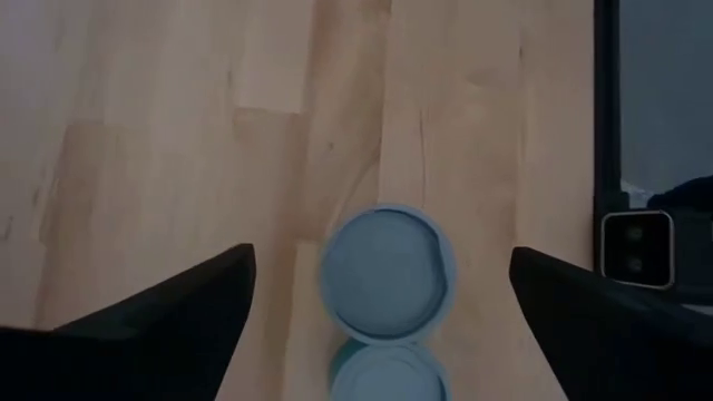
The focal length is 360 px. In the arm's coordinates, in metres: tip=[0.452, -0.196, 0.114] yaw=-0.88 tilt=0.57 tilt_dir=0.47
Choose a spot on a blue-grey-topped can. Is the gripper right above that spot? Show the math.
Blue-grey-topped can: pixel (387, 273)
Going straight down, the gripper lands at: (362, 271)
Offset right in the picture ≈ 0.012 m
Offset up in the picture ≈ -0.001 m
Picture right, in the arm's axes = (cos(yaw), sin(yaw)) = (cos(-0.88), sin(-0.88)) = (0.637, -0.771)
Picture up, in the arm's axes = (-sin(yaw), cos(yaw)) = (0.771, 0.637)
Move = offset right * picture right + offset up * picture up = 0.012 * (0.637, -0.771) + (-0.001) * (0.771, 0.637) = (0.007, -0.010) m
Target = tip + move = (0.452, -0.196) + (0.007, -0.010) = (0.459, -0.206) m
Length of the move = sqrt(0.007^2 + (-0.010)^2) = 0.012 m
Lined up (within 0.02 m)? 0.012 < 0.02, so yes
